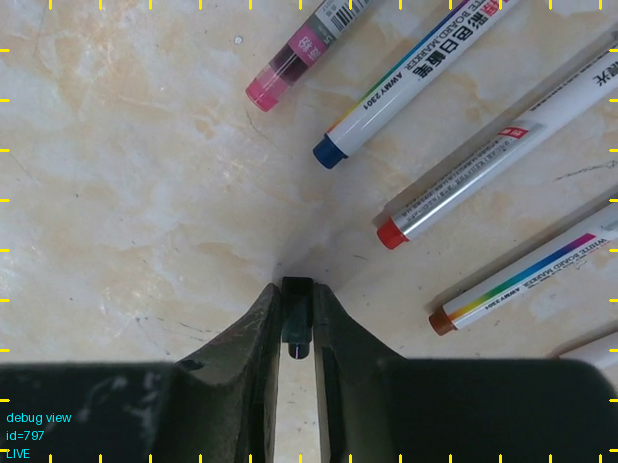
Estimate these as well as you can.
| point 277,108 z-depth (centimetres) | 11.9 |
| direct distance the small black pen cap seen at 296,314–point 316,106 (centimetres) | 7.5 |
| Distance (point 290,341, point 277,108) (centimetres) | 8.8 |
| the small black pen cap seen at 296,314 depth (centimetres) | 14.3 |
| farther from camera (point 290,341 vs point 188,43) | point 290,341 |
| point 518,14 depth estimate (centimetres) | 10.4 |
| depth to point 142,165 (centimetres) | 13.0 |
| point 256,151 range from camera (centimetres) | 12.6 |
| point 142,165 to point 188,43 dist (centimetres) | 4.4 |
